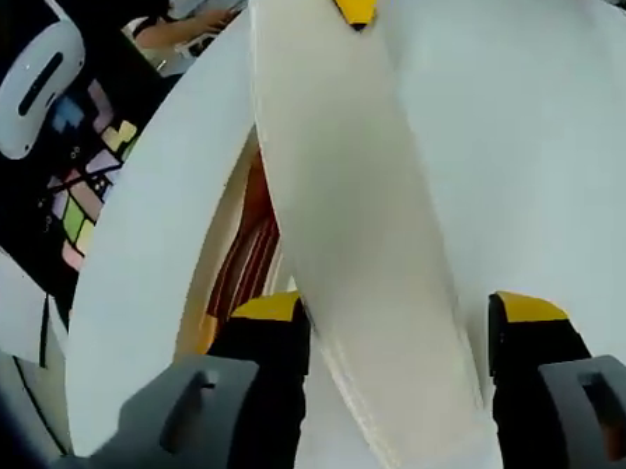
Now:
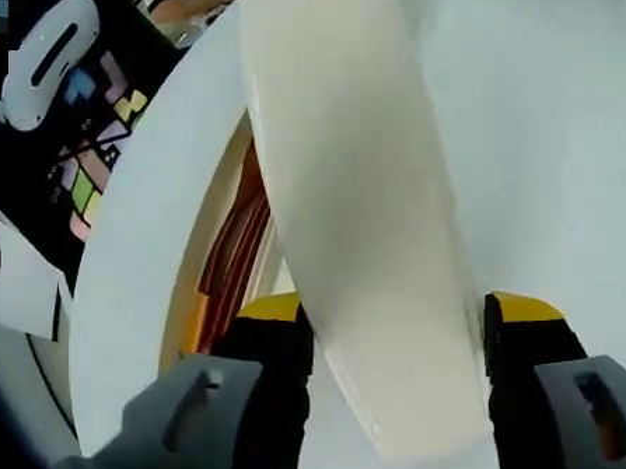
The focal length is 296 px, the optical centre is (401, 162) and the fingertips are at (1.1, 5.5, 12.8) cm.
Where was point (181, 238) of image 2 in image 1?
[187, 270]
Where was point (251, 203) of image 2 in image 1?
[255, 229]
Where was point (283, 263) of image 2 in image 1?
[291, 280]
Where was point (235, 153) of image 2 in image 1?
[237, 185]
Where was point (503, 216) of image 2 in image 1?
[484, 229]
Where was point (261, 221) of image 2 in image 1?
[267, 245]
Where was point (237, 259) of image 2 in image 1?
[245, 281]
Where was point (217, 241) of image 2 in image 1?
[224, 267]
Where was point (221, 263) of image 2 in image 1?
[229, 287]
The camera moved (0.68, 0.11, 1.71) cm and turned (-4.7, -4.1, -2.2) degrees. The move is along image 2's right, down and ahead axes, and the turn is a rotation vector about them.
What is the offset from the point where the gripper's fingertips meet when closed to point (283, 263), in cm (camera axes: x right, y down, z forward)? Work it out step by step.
Same point in image 1: (291, 280)
Lens distortion: too large to triangulate
Estimated depth ≈ 14.2 cm
Right of the camera ≈ -6.2 cm
Down from the camera ≈ 5.4 cm
Offset = (right, down, depth) - fingertips = (-6.2, 5.4, 14.2) - (1.1, 5.5, 12.8) = (-7.3, -0.1, 1.4) cm
Between the fingers? no
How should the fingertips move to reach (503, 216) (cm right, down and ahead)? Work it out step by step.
Same point in image 1: (484, 229)
Lens distortion: small
Corrected for the turn = (484, 229) rotated by (4.7, 4.1, 2.2) degrees = (504, 209)
Parallax in y = 209 - 216 = -7 px, too small to triangulate
Estimated depth ≈ 14.9 cm
Right of the camera ≈ 5.4 cm
Down from the camera ≈ 2.9 cm
Offset = (right, down, depth) - fingertips = (5.4, 2.9, 14.9) - (1.1, 5.5, 12.8) = (4.3, -2.6, 2.1) cm
Between the fingers? no
